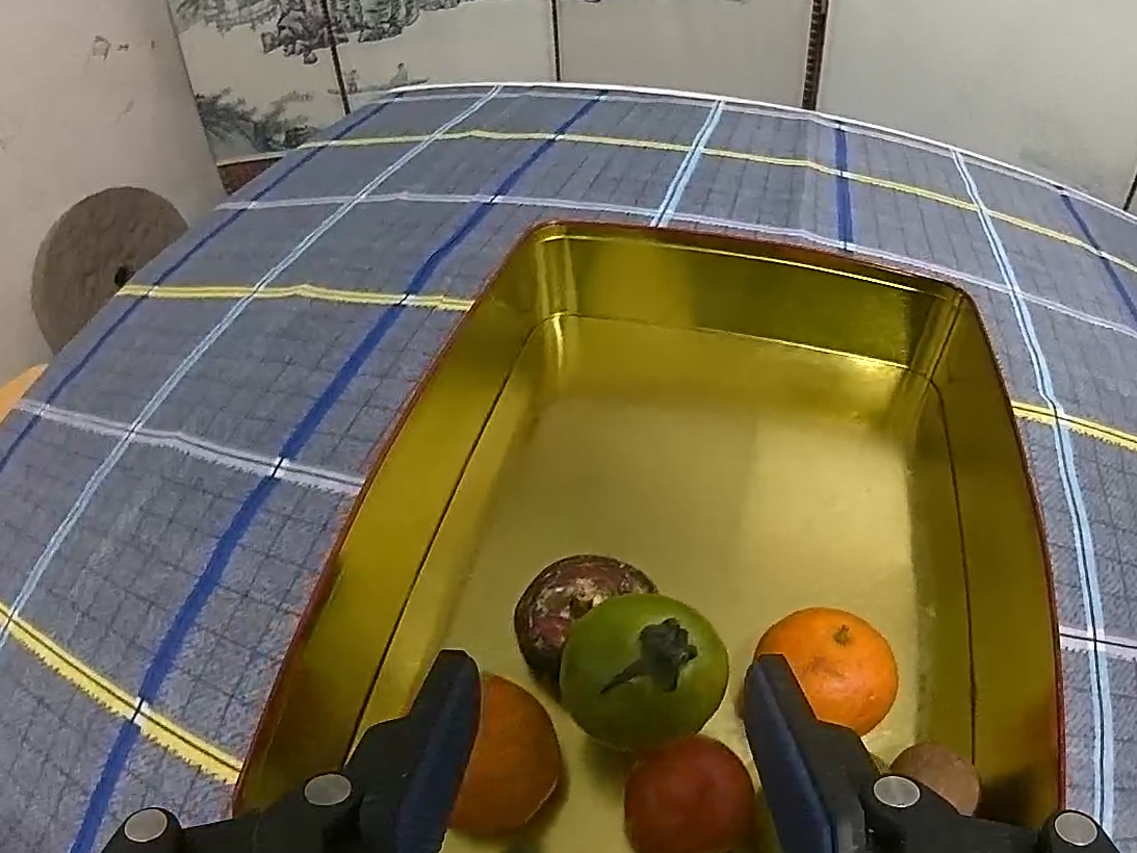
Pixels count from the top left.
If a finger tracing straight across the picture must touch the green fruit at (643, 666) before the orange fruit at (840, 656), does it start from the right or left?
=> Left.
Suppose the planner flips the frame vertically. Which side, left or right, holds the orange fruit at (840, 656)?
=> Right.
